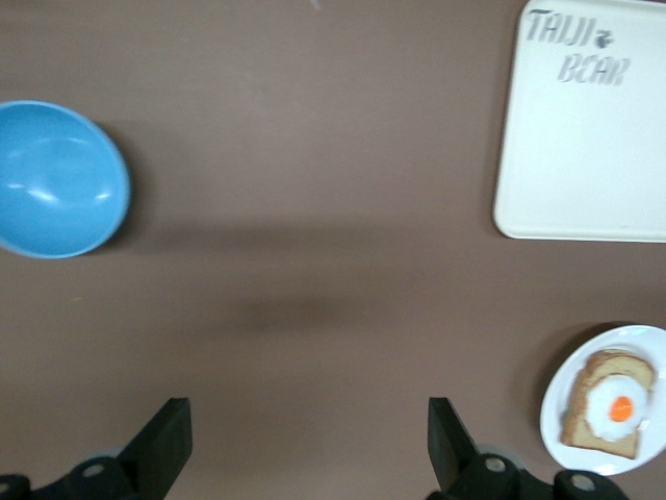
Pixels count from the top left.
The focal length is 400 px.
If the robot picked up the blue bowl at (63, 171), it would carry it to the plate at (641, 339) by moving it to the right in the frame.
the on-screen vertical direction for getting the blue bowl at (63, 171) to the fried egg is down
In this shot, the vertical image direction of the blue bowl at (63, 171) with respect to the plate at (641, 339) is up.
